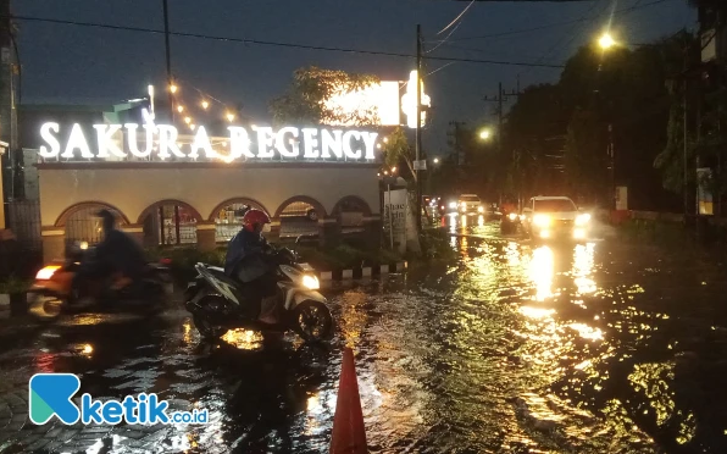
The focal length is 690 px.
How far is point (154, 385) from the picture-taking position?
754 centimetres

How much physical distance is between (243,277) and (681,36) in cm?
2298

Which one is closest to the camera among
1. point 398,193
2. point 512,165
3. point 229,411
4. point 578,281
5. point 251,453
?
point 251,453

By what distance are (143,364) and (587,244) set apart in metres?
21.6

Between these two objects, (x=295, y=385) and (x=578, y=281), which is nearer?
(x=295, y=385)

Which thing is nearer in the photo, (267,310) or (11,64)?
(267,310)

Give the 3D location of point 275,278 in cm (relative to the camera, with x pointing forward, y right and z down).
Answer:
(923, -118, 69)

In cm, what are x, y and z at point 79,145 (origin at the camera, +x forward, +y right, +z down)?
(1972, -810, -232)

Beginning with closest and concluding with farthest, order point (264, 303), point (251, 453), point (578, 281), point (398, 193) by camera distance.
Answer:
1. point (251, 453)
2. point (264, 303)
3. point (578, 281)
4. point (398, 193)

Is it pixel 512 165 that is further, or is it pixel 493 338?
pixel 512 165

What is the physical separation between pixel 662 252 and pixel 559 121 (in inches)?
1092

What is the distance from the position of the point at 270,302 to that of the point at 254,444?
3576 millimetres

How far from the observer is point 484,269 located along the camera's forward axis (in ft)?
61.7

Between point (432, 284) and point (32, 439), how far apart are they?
10961 millimetres

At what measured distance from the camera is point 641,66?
124 ft

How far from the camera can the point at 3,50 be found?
24463mm

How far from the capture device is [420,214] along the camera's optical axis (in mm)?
24890

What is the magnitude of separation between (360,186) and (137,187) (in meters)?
7.58

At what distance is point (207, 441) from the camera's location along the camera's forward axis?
5802mm

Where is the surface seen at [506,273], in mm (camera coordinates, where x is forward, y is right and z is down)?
(17376, 3607, 1181)

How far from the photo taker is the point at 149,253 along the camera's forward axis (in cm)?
1756

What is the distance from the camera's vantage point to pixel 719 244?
79.1 feet

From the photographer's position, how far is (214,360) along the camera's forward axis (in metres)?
8.73
